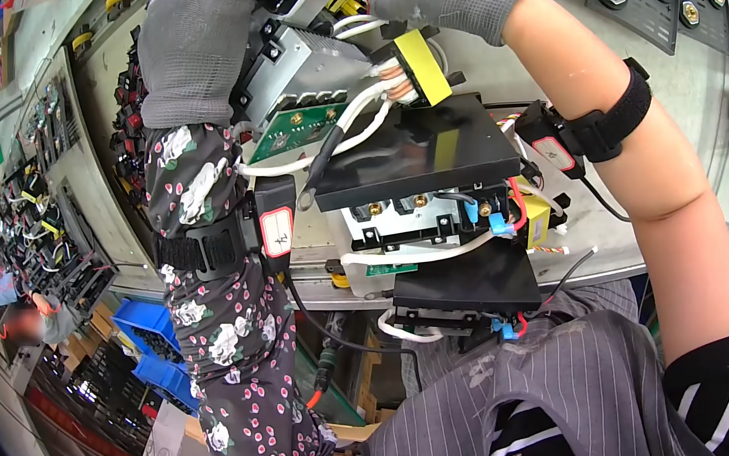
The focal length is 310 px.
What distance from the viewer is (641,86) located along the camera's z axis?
0.115m

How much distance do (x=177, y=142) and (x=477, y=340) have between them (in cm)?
38.2

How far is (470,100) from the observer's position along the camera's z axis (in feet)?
0.865

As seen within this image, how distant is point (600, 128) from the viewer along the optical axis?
140mm

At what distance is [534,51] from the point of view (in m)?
0.133

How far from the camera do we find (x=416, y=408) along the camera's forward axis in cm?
22.4

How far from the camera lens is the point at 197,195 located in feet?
0.501

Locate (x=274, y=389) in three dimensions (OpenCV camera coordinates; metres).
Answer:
(-0.066, 0.114, 0.187)

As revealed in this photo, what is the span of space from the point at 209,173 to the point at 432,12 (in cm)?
16.1

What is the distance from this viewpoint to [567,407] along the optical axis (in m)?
0.141

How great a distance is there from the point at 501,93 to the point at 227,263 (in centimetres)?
28.4

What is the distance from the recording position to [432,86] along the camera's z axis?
22.0cm

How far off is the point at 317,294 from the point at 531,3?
0.487 metres

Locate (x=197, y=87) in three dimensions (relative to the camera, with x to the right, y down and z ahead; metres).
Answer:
(-0.091, -0.072, 0.132)

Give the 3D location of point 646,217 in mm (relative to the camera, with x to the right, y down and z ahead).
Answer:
(210, -5, 155)

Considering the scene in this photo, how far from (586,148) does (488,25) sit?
0.103 m

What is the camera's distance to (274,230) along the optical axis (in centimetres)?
20.8
